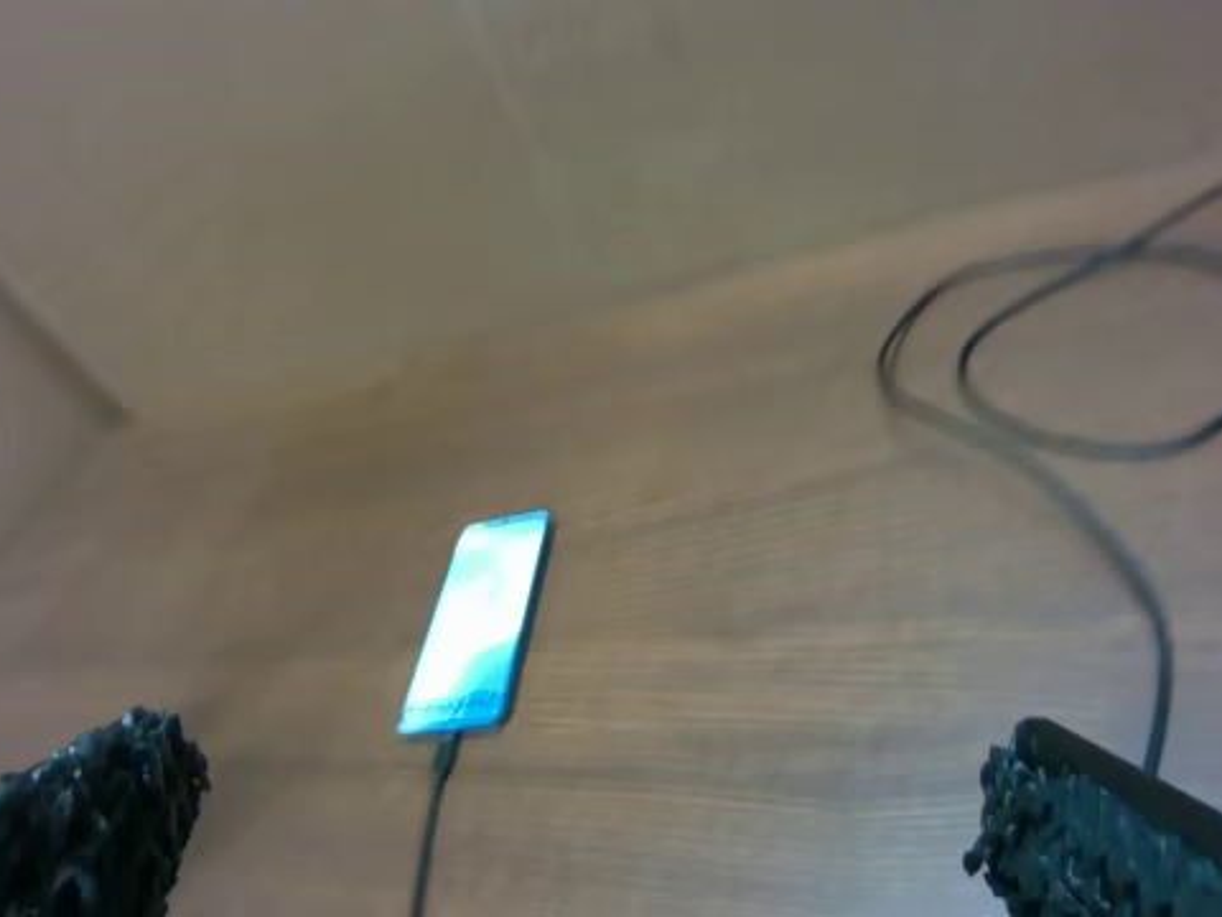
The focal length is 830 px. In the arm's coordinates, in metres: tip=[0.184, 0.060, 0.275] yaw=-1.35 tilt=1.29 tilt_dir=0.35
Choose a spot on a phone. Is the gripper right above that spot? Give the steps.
Phone: at (462, 691)
Going straight down, the gripper lands: below the picture
Gap right in the picture ~ -0.215 m
Gap up in the picture ~ 0.221 m
Picture right, in the arm's axes = (cos(yaw), sin(yaw)) = (cos(-1.35), sin(-1.35)) = (0.219, -0.976)
Picture up, in the arm's axes = (-sin(yaw), cos(yaw)) = (0.976, 0.219)
Move = gap right * picture right + gap up * picture up = -0.215 * (0.219, -0.976) + 0.221 * (0.976, 0.219) = (0.169, 0.258) m
Target = tip + move = (0.184, 0.060) + (0.169, 0.258) = (0.353, 0.318) m
Length of the move = sqrt(0.169**2 + 0.258**2) = 0.308 m
Lined up (within 0.02 m)? 0.308 >= 0.02, so no
